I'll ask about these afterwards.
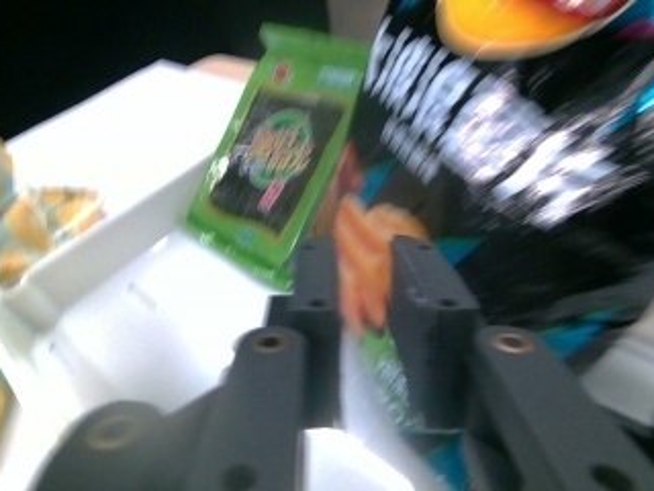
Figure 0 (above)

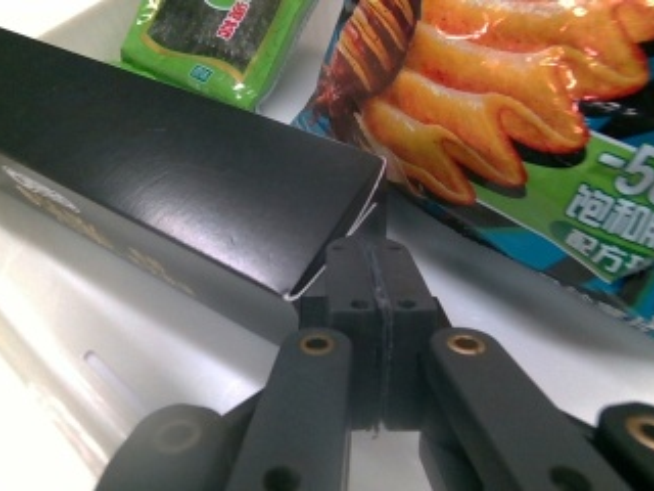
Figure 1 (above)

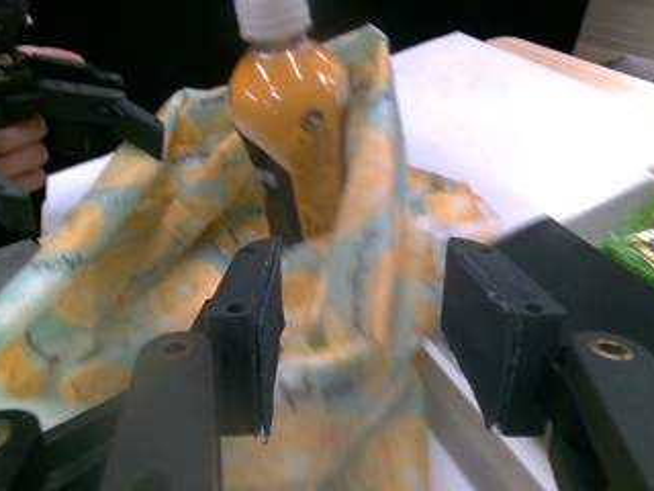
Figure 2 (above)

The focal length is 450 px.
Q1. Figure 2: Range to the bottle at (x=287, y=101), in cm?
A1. 20.0

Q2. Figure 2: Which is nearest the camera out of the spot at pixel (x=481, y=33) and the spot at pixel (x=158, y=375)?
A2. spot at pixel (x=158, y=375)

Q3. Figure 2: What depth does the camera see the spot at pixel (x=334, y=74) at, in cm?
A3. 20.4

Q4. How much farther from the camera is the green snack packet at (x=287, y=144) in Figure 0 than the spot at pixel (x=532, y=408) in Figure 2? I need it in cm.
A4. 20.6

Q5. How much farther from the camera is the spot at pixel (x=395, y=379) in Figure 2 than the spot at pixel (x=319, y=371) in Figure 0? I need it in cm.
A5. 11.0

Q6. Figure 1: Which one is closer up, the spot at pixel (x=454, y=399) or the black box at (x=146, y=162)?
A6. spot at pixel (x=454, y=399)

